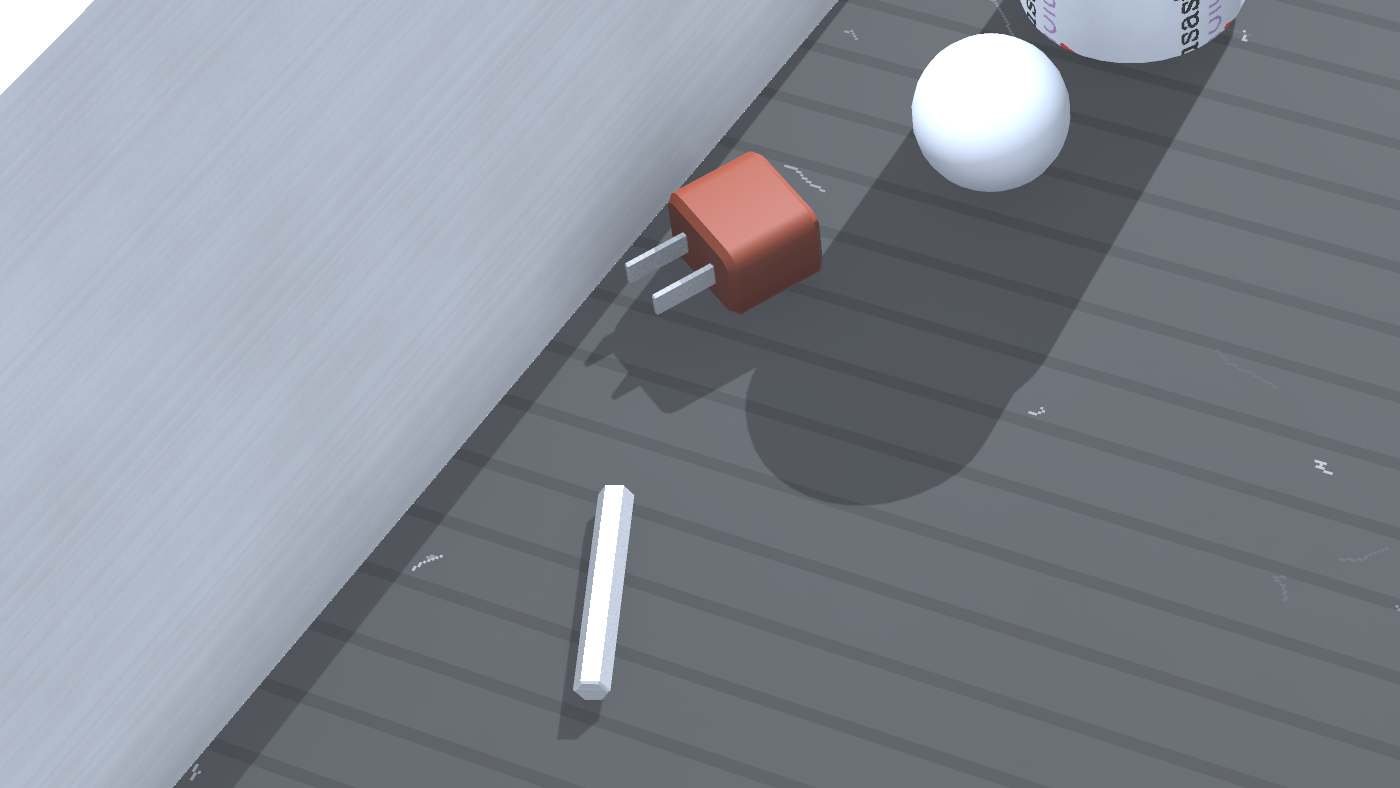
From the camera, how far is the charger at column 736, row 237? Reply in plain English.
From the look of it, the charger at column 736, row 237 is 0.971m from the camera.
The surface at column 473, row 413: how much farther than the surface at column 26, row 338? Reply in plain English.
Seen from the camera, the surface at column 473, row 413 lies further off than the surface at column 26, row 338 by about 0.178m.
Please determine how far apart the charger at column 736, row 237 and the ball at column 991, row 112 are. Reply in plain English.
In the real scene, the charger at column 736, row 237 and the ball at column 991, row 112 are separated by 0.070m, point to point.
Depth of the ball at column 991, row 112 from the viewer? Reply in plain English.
From where the picture was taken, the ball at column 991, row 112 is about 0.975m away.
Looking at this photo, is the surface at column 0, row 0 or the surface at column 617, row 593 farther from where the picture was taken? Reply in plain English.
Checking the surface at column 0, row 0 against the surface at column 617, row 593, the farther from the camera turns out to be the surface at column 0, row 0.
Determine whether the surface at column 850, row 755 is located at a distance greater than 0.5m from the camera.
yes
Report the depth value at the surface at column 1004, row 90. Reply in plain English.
Along the camera's viewing axis, the surface at column 1004, row 90 is 0.975m out.
